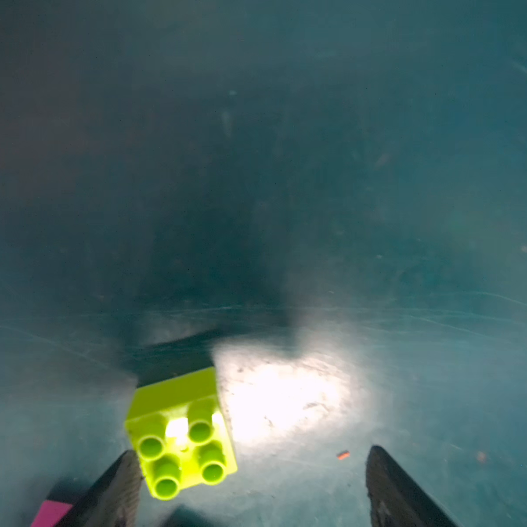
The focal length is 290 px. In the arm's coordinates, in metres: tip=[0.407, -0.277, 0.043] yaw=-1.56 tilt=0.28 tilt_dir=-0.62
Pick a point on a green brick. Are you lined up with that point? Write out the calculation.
Green brick: pixel (180, 432)
Going straight down, the gripper lands at: (244, 388)
Offset right in the picture ≈ -0.024 m
Offset up in the picture ≈ -0.004 m
Picture right, in the arm's axes = (cos(yaw), sin(yaw)) = (cos(-1.56), sin(-1.56)) = (0.011, -1.000)
Picture up, in the arm's axes = (-sin(yaw), cos(yaw)) = (1.000, 0.011)
Move = offset right * picture right + offset up * picture up = -0.024 * (0.011, -1.000) + (-0.004) * (1.000, 0.011) = (-0.004, 0.024) m
Goal = tip + move = (0.407, -0.277) + (-0.004, 0.024) = (0.403, -0.253) m
Distance to move = sqrt((-0.004)^2 + 0.024^2) = 0.024 m
Lined up (within 0.02 m)? 0.024 >= 0.02, so no
